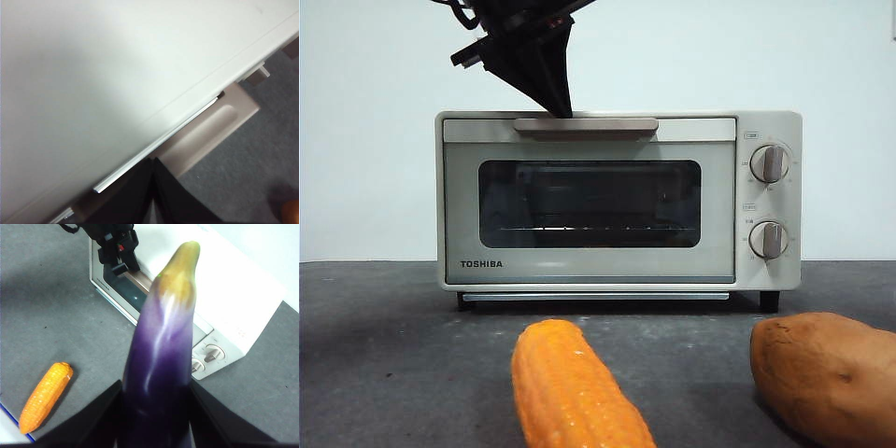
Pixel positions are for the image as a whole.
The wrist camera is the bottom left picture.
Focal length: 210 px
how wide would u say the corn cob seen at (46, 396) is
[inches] 1.8 inches
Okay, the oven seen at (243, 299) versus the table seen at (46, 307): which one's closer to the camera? The oven
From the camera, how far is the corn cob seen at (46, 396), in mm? 386 millimetres
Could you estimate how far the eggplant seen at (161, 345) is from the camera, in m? 0.088 metres
